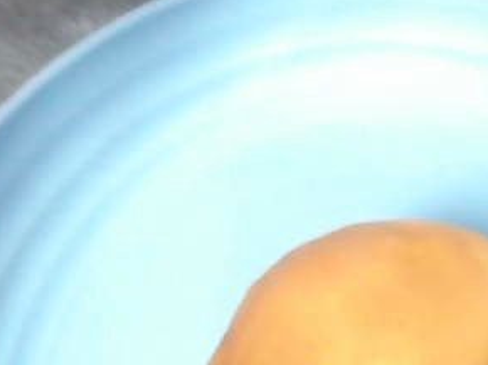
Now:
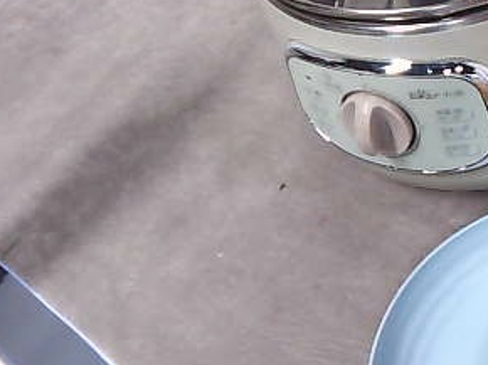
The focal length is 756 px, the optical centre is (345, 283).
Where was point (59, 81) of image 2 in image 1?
out of view
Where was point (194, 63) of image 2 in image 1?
out of view
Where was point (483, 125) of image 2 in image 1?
out of view
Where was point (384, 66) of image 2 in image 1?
out of view
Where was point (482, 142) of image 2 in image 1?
out of view
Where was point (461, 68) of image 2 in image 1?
out of view
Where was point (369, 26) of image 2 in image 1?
out of view
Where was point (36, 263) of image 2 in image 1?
out of view
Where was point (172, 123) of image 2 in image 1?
out of view
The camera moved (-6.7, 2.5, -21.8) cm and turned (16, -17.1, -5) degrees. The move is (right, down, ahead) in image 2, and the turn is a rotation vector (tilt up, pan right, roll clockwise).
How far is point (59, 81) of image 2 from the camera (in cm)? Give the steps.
In image 1: out of view, so can't triangulate
Depth ≈ 63.0 cm
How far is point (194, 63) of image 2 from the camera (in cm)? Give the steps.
In image 1: out of view, so can't triangulate
Depth ≈ 58.4 cm
